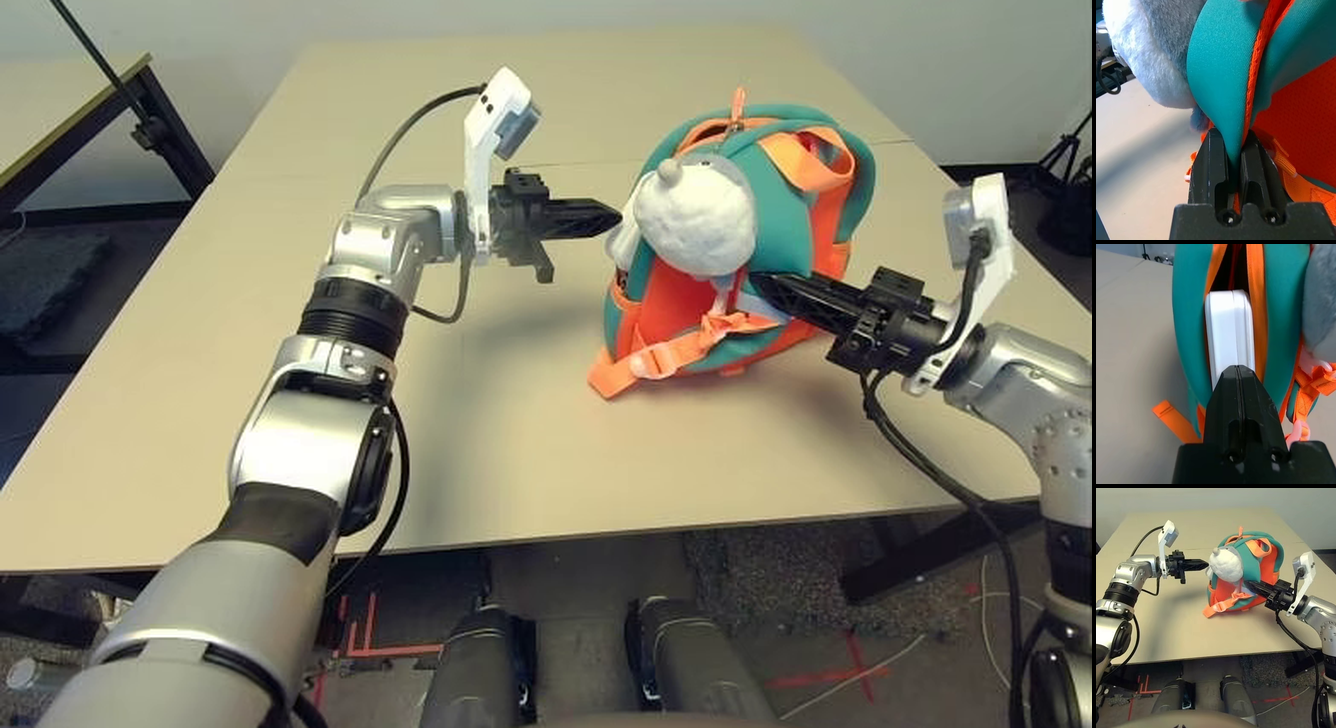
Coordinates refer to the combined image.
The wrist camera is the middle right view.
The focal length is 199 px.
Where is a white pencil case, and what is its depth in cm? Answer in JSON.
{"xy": [1230, 332], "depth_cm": 11.3}
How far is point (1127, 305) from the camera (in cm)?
43.5
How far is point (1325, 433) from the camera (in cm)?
28.9
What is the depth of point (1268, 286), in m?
0.11
